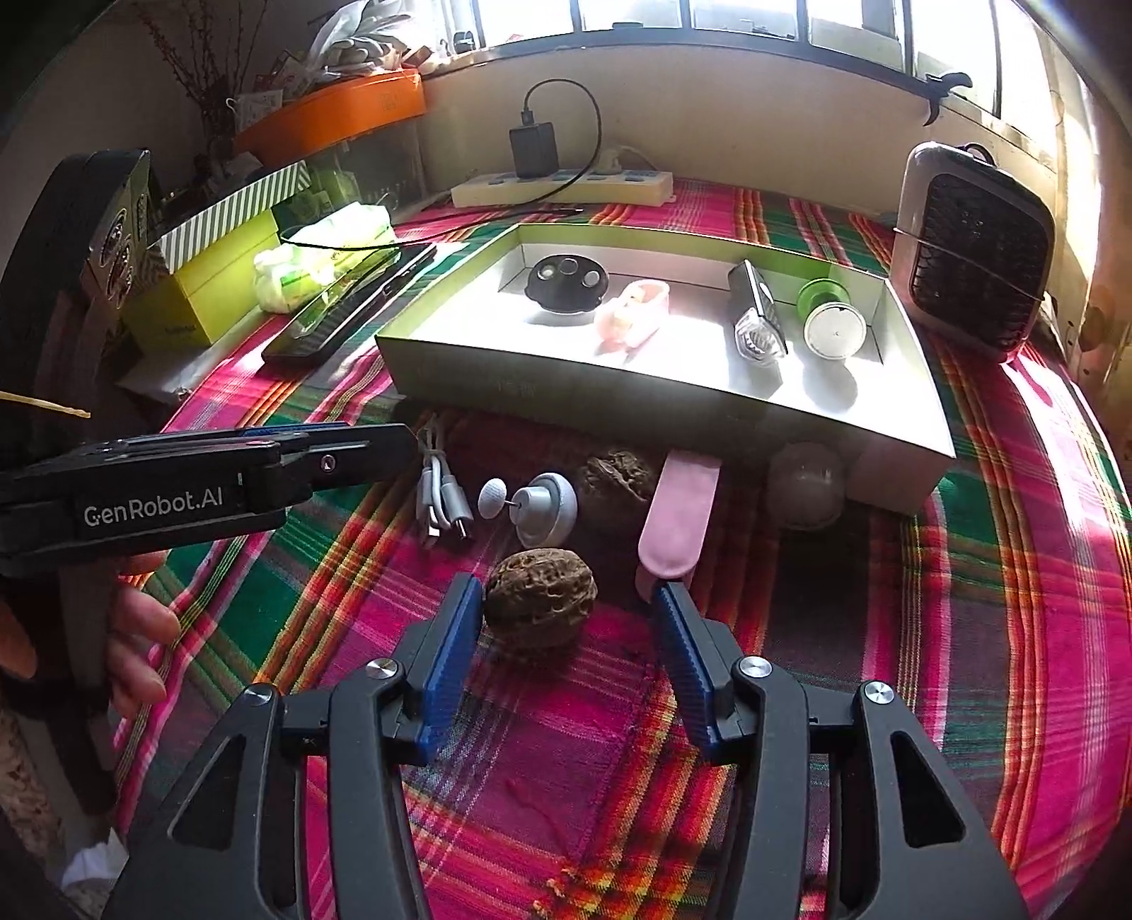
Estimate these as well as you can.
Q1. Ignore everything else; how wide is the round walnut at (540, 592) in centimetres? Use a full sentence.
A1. The real width of the round walnut at (540, 592) is roughly 2.9 cm.

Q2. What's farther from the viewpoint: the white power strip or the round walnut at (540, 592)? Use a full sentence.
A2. Ranking the white power strip and the round walnut at (540, 592) by depth, the farther comes out as the white power strip.

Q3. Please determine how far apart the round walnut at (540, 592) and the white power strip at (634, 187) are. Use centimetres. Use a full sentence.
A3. The distance separating the round walnut at (540, 592) and the white power strip at (634, 187) is roughly 41.3 cm.

